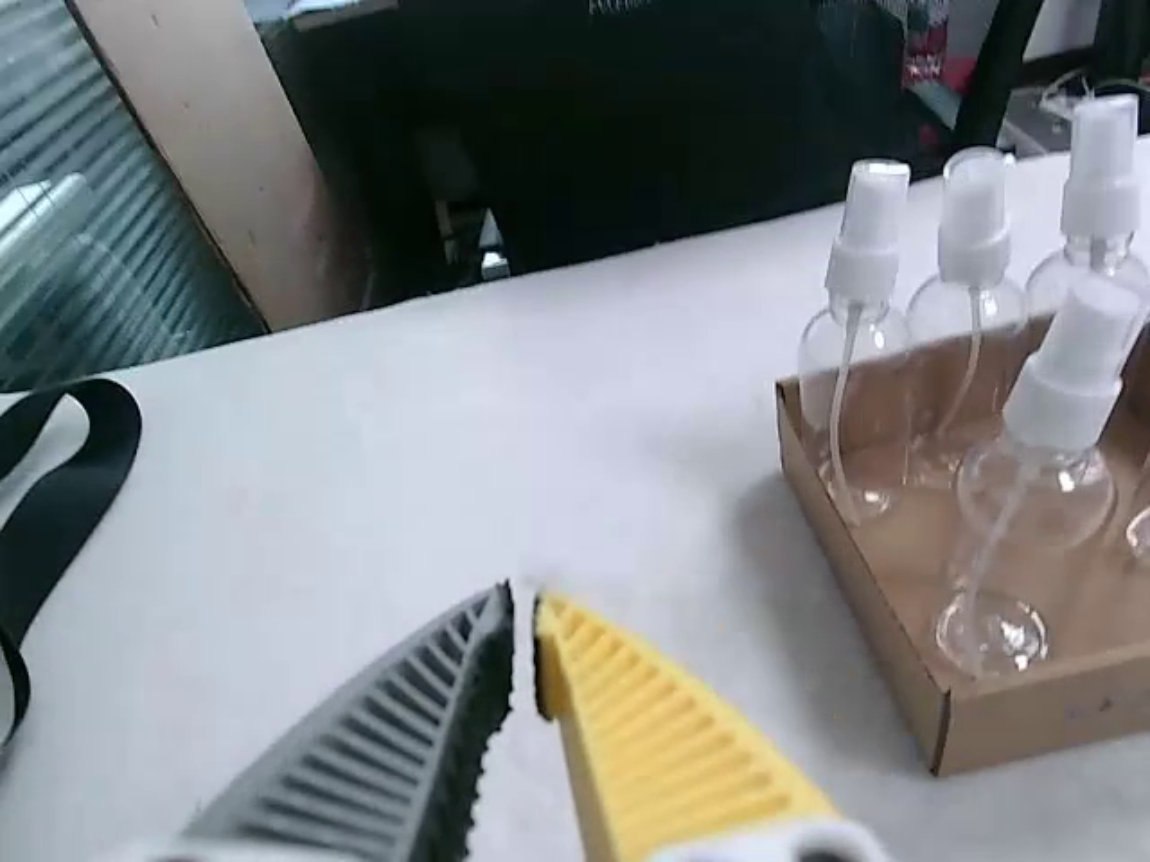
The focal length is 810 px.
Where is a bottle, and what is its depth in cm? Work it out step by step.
Pixel: (856, 331)
Edges: (800, 341), (908, 343)
Span in pixels = √((908 − 800)² + (343 − 341)²) = 108 px
Physical span ≈ 3.8 cm
Depth = focal length × physical span / span in pixels = 810 × 3.8 / 108 = 28.5 cm
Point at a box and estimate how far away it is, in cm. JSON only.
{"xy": [1088, 695], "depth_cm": 23.3}
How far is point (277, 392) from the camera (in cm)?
52.5
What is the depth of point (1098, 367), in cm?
19.7
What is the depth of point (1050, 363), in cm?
20.5
